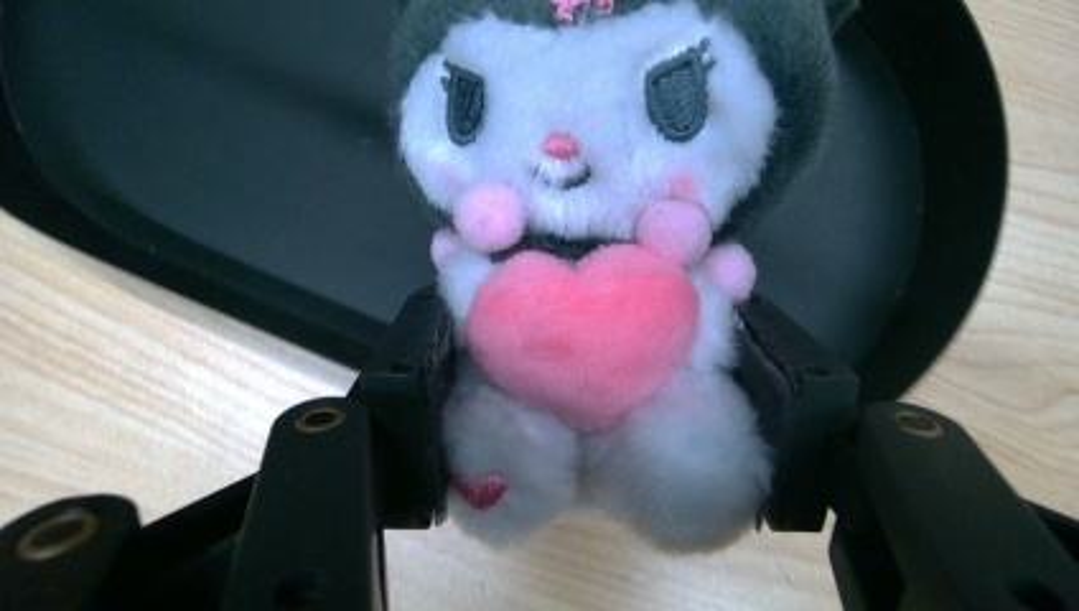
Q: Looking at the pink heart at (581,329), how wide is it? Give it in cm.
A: The pink heart at (581,329) has a width of 2.7 centimetres.
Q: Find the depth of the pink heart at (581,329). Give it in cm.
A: The distance from the camera to the pink heart at (581,329) comes out to 6.6 centimetres.
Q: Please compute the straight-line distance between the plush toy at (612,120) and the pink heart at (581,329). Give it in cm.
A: Measured in 3D, the distance from the plush toy at (612,120) to the pink heart at (581,329) is 2.5 centimetres.
